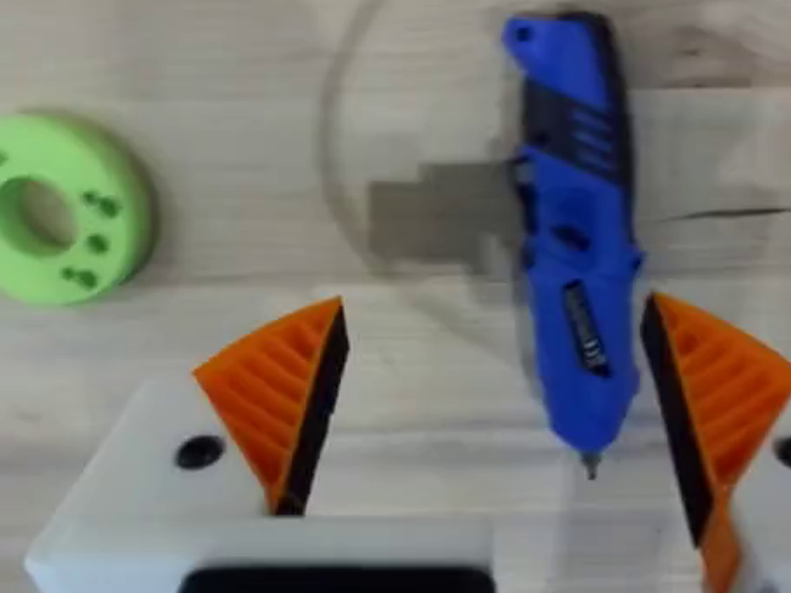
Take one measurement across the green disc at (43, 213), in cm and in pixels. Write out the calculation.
Real span ≈ 8.9 cm
Endpoints: (43, 115), (43, 303)
Apparent span = 303 − 115 = 188 px
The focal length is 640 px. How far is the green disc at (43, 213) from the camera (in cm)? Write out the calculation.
Distance from the camera = focal length × real span ÷ apparent span = 640 × 8.9 ÷ 188 = 30.3 cm
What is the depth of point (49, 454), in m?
0.359
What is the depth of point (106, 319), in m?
0.327
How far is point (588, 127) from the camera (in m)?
0.256
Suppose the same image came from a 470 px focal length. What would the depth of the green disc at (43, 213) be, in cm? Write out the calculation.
Distance from the camera = focal length × real span ÷ apparent span = 470 × 8.9 ÷ 188 = 22.2 cm
